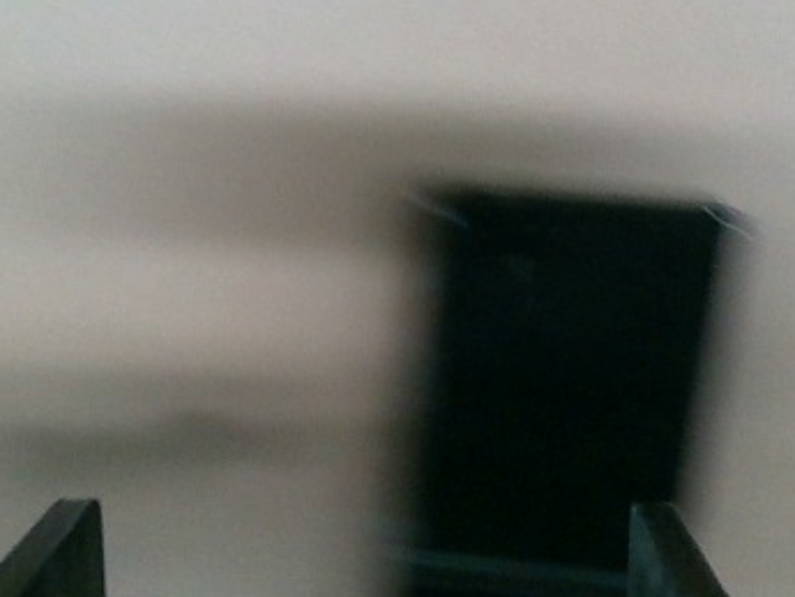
Along the tool axis, the black slab at (568, 409) sits beyond the tool tip by 2.1 inches.
The TCP must translate sideways to align with the black slab at (568, 409), by 1.8 inches to the right.
The up/down offset of the black slab at (568, 409) from the tool axis, in the gripper's frame, is 0.1 inches up.
